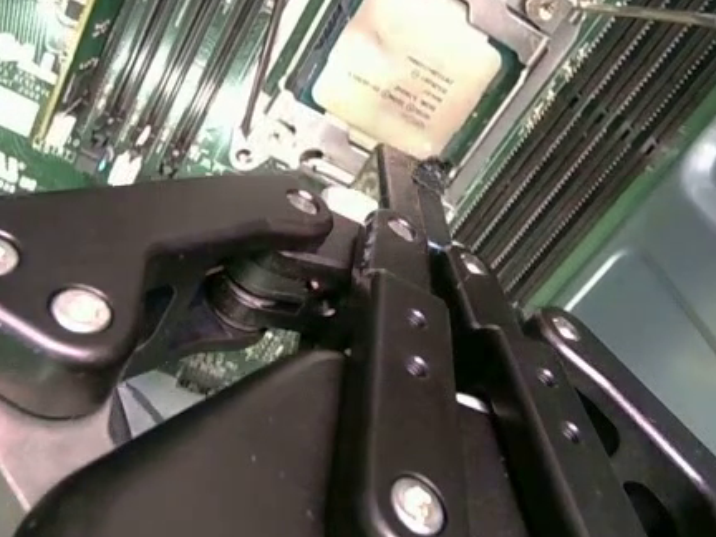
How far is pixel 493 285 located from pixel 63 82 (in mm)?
112

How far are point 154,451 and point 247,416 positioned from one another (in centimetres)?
1.2

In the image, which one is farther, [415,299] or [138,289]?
[415,299]

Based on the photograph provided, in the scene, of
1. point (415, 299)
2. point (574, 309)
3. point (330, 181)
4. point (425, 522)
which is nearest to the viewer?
point (425, 522)

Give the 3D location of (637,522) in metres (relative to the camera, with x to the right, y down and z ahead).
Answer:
(0.032, 0.029, 0.078)

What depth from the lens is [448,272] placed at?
0.123 meters

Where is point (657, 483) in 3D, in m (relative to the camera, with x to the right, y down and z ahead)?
(0.045, 0.032, 0.101)

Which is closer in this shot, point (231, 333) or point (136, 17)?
point (231, 333)

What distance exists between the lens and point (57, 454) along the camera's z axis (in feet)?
0.214

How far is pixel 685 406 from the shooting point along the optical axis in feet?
0.561

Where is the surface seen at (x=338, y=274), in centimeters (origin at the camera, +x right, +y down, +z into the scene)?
(-0.3, 0.1, 11.3)

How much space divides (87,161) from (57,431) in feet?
0.427

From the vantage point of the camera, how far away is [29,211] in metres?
0.076

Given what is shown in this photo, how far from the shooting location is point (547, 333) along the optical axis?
0.389 feet

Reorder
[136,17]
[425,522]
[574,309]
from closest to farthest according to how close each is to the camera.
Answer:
[425,522] < [136,17] < [574,309]

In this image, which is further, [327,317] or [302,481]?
[327,317]

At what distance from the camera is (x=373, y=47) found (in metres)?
0.176

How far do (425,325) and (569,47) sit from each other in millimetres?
127

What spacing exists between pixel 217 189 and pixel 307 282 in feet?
0.073

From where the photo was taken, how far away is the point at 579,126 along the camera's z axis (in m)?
0.196

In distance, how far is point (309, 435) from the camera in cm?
7.4

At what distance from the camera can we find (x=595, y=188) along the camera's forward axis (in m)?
0.209

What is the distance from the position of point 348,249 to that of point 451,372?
3.9 cm
